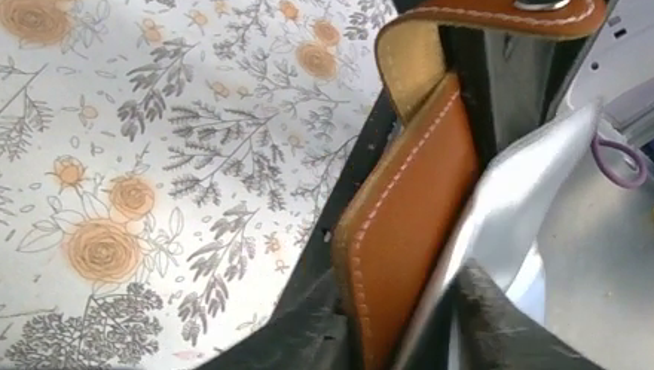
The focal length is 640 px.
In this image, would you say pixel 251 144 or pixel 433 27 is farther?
pixel 251 144

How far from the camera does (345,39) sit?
0.609 m

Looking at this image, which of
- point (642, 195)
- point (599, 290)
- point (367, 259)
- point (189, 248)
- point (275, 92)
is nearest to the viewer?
point (367, 259)

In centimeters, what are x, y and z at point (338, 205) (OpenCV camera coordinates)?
(1.1, 1.6, 50.3)

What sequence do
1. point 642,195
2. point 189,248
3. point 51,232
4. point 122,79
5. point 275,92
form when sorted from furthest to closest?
point 642,195 > point 275,92 > point 122,79 > point 189,248 > point 51,232

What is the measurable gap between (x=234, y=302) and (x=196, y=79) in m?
0.176

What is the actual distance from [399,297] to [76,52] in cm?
40.0

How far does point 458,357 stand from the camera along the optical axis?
0.129 m

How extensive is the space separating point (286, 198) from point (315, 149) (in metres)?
0.058

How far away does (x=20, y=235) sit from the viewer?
0.380m

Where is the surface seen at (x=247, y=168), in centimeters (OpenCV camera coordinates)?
(-5.6, -1.2, 47.9)

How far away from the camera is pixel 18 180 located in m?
0.395

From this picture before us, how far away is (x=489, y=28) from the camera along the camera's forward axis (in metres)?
0.123

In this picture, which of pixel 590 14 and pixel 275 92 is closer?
pixel 590 14

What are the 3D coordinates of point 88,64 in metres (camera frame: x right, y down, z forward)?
(-0.158, -0.081, 0.457)

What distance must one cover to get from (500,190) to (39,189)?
1.077ft

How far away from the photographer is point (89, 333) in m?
0.371

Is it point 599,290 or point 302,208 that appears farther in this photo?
point 599,290

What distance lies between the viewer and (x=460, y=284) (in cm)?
12.4

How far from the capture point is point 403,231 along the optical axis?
0.392 ft

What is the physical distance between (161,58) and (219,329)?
207 millimetres

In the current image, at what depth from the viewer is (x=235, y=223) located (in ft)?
1.478

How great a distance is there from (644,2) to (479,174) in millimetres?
331
